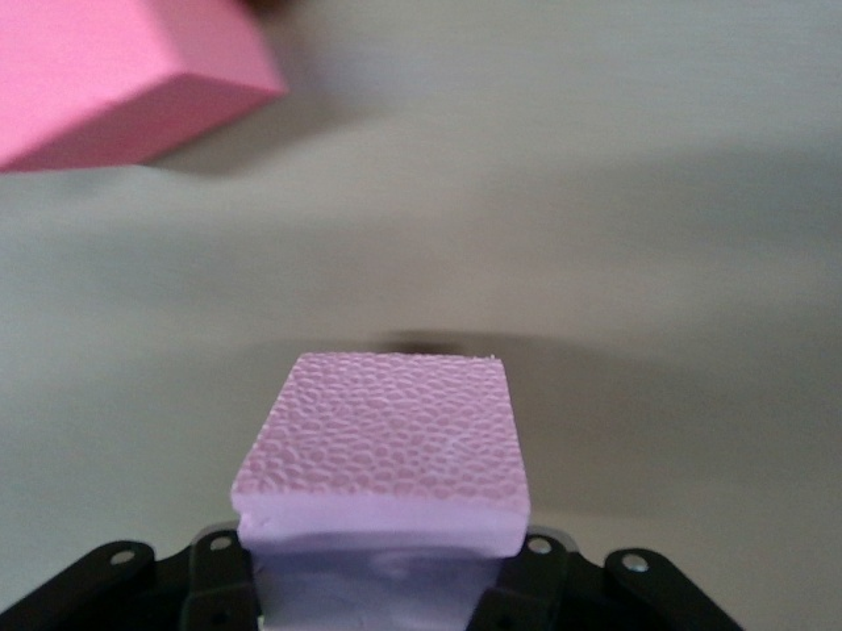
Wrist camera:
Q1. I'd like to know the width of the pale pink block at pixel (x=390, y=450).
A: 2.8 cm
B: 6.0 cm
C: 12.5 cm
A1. B

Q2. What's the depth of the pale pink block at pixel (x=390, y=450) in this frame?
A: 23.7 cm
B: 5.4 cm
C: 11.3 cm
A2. C

